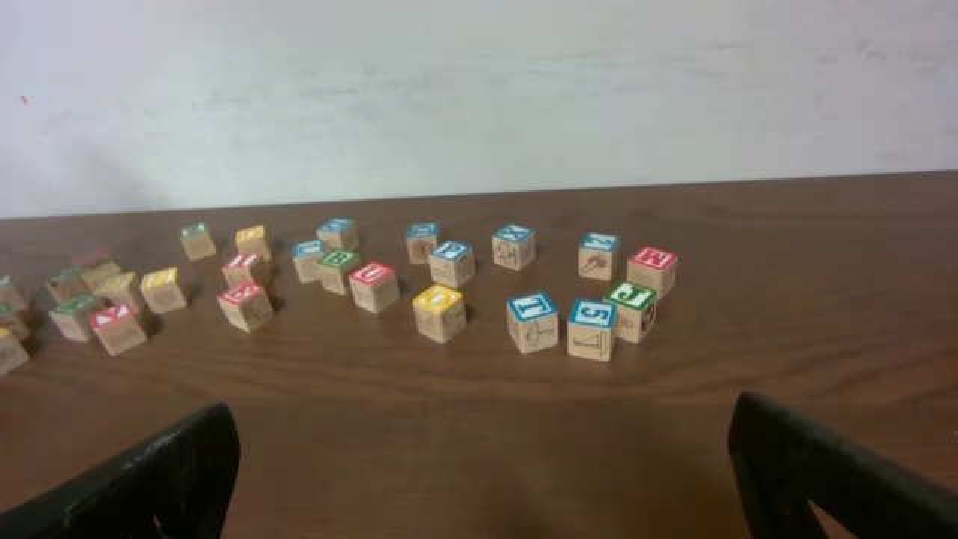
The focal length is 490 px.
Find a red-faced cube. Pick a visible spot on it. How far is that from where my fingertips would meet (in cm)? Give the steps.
Where the fingertips would meet: at (473, 445), depth ≈ 9.5 cm
Red-faced cube: at (374, 285), depth ≈ 41.2 cm
Ahead = object depth - fingertip depth = 41.2 - 9.5 = 31.7 cm
Right of the fingertips ≈ -8.4 cm
Down from the fingertips ≈ -2.0 cm
Total distance = sqrt(ahead^2 + right^2 + down^2) = sqrt(31.7^2 + (-8.4)^2 + (-2.0)^2) = 32.9 cm
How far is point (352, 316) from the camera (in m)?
0.42
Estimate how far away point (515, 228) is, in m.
0.46
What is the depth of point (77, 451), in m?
0.32
